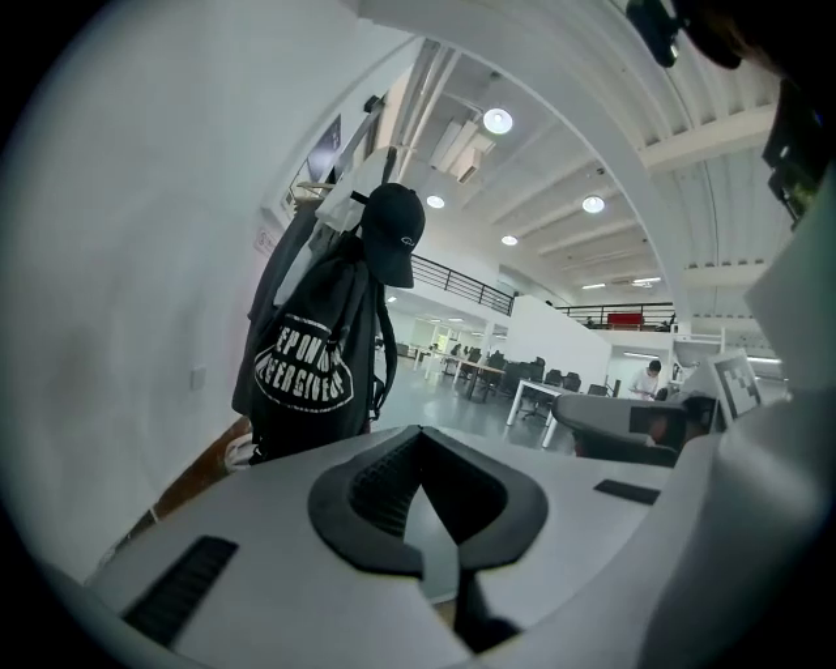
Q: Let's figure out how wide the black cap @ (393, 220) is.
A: Probably around 12.9 cm.
